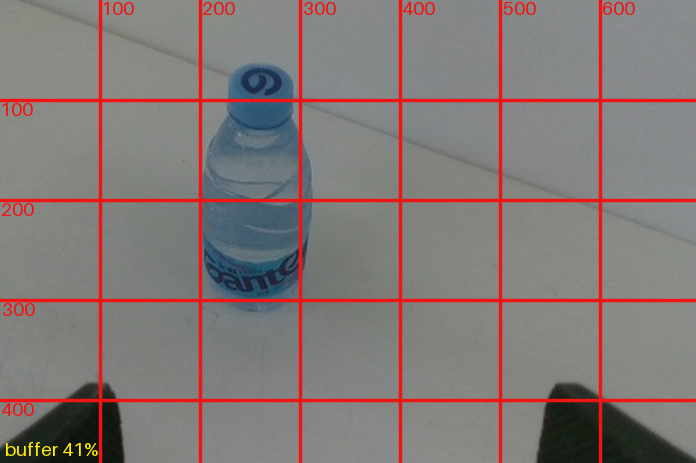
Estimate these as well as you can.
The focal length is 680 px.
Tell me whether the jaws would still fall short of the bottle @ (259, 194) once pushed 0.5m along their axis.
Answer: No
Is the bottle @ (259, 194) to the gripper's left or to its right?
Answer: Left
